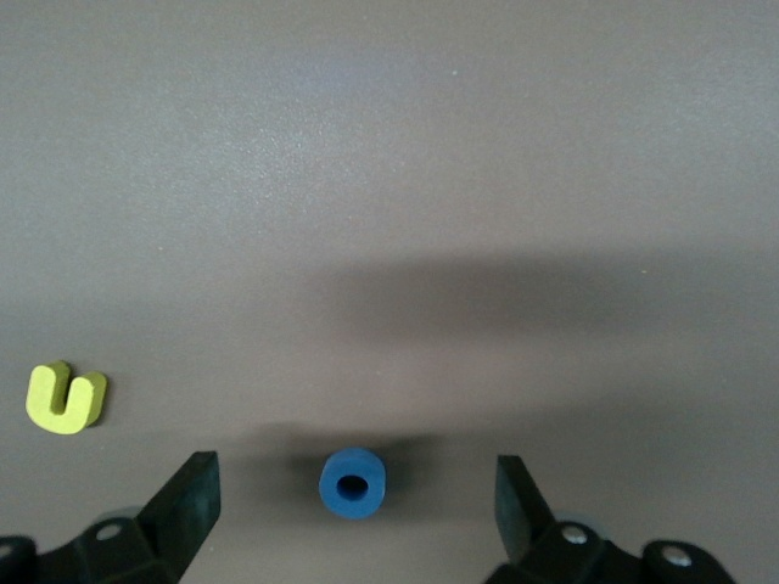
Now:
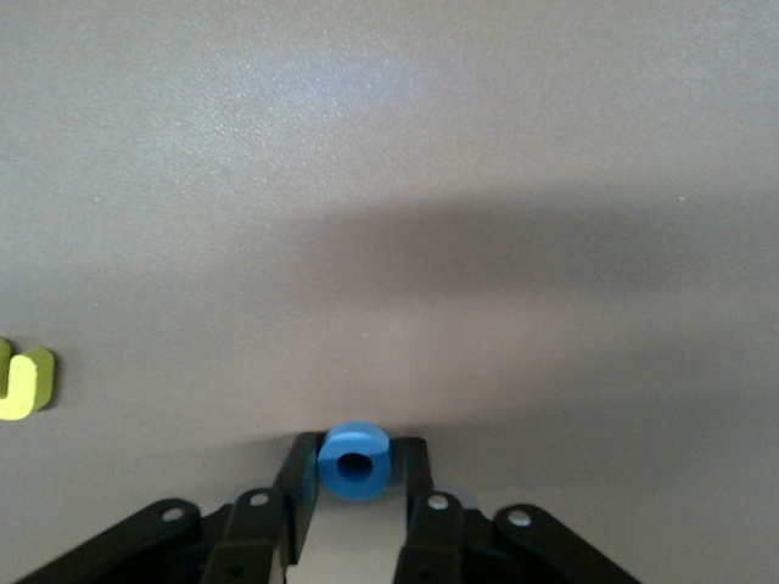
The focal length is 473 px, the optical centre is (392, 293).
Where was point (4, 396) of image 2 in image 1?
[61, 412]
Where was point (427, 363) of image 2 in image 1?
[430, 399]
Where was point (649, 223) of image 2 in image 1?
[617, 290]
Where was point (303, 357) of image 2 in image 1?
[324, 389]
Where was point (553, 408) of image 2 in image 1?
[536, 443]
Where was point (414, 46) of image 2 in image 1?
[431, 141]
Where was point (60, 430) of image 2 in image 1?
[103, 445]
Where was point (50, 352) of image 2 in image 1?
[104, 375]
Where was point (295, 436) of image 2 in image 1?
[312, 459]
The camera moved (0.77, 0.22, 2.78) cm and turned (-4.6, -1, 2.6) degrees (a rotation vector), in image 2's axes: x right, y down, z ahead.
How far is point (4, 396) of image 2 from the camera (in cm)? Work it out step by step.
Same point in image 1: (61, 412)
Lens distortion: small
Without the rotation = (61, 412) rotated by (4.6, 1, -2.6) degrees = (84, 385)
Parallax in x = 84 - 4 = 80 px
Pixels from centre = 84 - 392 = -308 px
Depth = (focal length * move right - pixels from centre * move ahead) / parallax = (473 * 0.77 - (-308) * 2.78) / 80 = (364.21 - (-856.24)) / 80 = 1220.45 / 80 = 15.3 cm
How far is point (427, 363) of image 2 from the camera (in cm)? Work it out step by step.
Same point in image 1: (430, 399)
Lens distortion: small
Without the rotation = (430, 399) rotated by (4.6, 1, -2.6) degrees = (442, 358)
Parallax in x = 442 - 427 = 15 px
Pixels from centre = 442 - 392 = 50 px
Depth = (focal length * move right - pixels from centre * move ahead) / parallax = (473 * 0.77 - 50 * 2.78) / 15 = (364.21 - 139) / 15 = 225.21 / 15 = 15.0 cm
